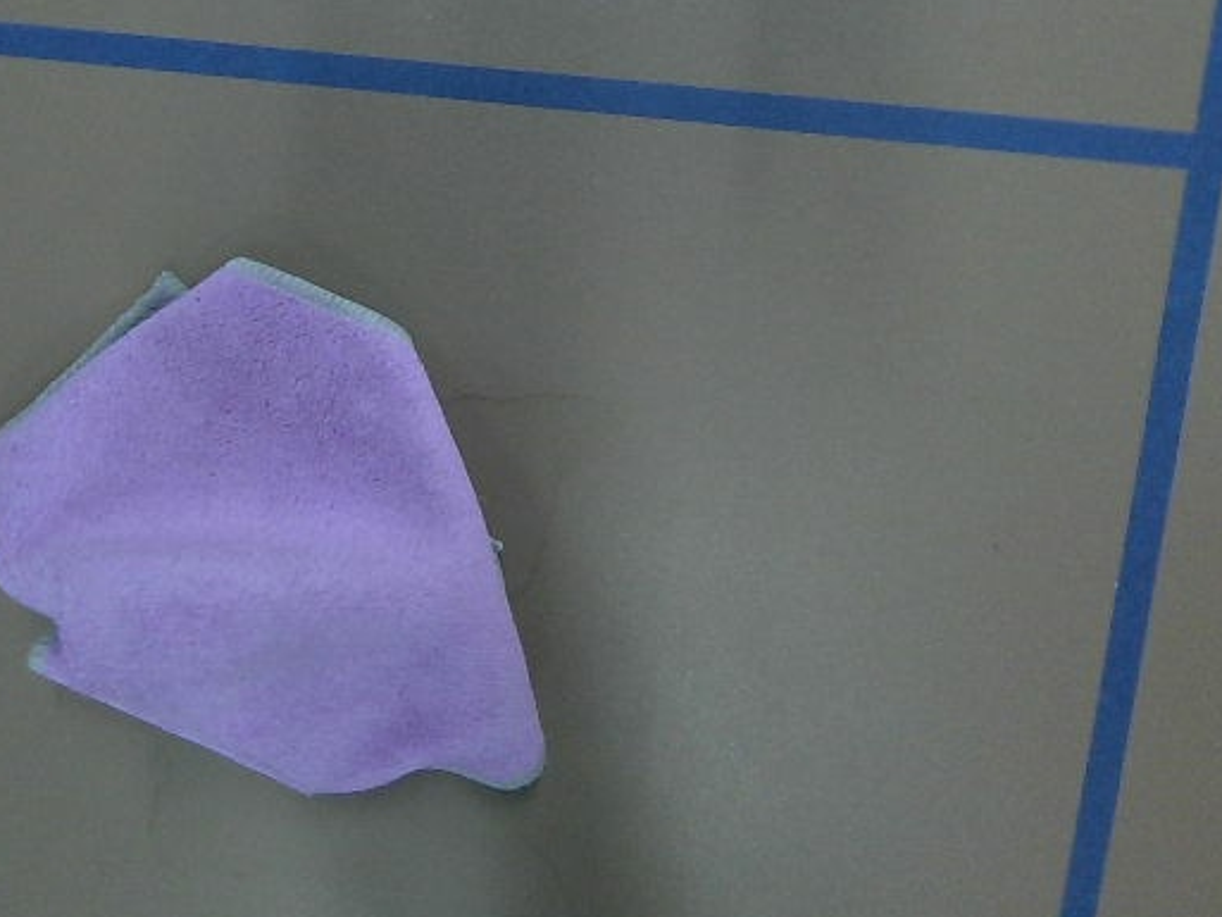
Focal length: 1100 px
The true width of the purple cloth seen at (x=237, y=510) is 14.3cm.
